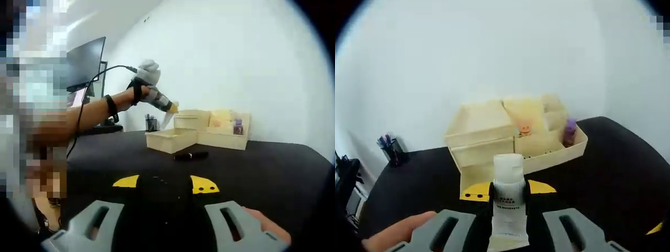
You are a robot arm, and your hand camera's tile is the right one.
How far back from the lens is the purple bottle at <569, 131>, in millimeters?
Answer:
The camera is 288 millimeters from the purple bottle at <569, 131>.
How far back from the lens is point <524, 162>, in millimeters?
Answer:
The camera is 260 millimeters from point <524, 162>.
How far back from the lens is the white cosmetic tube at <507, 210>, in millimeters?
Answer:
The camera is 91 millimeters from the white cosmetic tube at <507, 210>.
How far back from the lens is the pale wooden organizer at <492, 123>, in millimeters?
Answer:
The camera is 233 millimeters from the pale wooden organizer at <492, 123>.
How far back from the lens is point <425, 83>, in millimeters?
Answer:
The camera is 332 millimeters from point <425, 83>.
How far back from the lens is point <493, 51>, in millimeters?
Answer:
The camera is 328 millimeters from point <493, 51>.
